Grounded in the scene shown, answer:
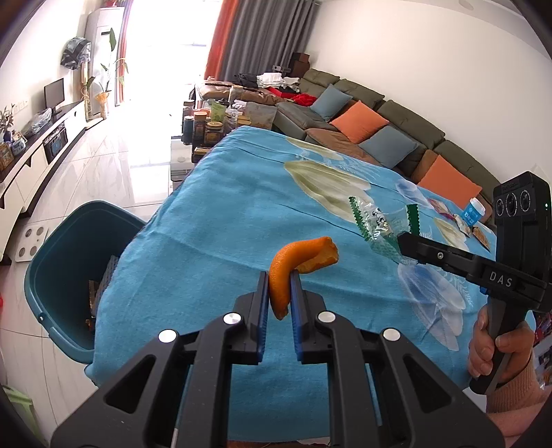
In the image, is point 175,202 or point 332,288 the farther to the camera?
point 175,202

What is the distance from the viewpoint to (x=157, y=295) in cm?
13.1

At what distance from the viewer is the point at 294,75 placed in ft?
9.285

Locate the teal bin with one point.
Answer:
[52,276]

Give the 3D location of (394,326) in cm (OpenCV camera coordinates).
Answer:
(11.4, 10.1, 16.7)

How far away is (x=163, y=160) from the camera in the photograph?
1547mm

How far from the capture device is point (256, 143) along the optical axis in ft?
1.165

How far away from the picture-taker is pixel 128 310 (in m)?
0.114

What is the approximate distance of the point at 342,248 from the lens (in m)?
0.222

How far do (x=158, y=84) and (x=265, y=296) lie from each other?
13.194 ft

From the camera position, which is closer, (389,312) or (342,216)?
(389,312)

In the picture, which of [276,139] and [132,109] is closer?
[276,139]

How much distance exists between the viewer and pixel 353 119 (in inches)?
67.82

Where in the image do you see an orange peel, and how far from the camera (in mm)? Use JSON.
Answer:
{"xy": [293, 258], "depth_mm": 122}

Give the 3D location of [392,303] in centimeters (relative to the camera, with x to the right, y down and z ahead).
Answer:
(11.9, 8.4, 18.6)

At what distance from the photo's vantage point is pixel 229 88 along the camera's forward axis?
1985mm

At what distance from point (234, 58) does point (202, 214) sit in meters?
3.633

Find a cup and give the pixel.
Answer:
[473, 214]

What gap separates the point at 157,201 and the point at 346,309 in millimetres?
1350

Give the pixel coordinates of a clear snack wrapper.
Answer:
(380, 224)

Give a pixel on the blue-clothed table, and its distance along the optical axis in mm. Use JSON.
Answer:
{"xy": [214, 214], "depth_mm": 207}

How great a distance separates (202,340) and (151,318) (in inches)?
3.31
